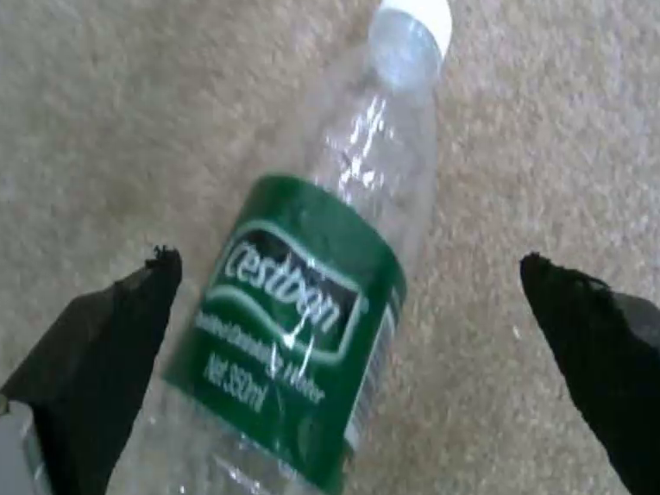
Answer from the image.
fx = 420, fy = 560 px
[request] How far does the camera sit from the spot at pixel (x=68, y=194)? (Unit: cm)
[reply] The z-distance from the camera to the spot at pixel (x=68, y=194) is 15.7 cm.
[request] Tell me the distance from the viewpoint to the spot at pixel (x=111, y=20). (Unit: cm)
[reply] The camera sees the spot at pixel (x=111, y=20) at a depth of 17.2 cm.
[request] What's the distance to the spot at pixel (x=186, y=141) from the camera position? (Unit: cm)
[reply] The spot at pixel (x=186, y=141) is at a depth of 16.9 cm.
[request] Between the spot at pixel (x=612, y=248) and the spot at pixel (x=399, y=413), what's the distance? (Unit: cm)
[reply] The segment joining the spot at pixel (x=612, y=248) and the spot at pixel (x=399, y=413) has a length of 11.8 cm.
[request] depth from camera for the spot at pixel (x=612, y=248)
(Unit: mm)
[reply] The spot at pixel (x=612, y=248) sits 196 mm from the camera.
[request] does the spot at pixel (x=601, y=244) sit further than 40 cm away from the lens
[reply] no
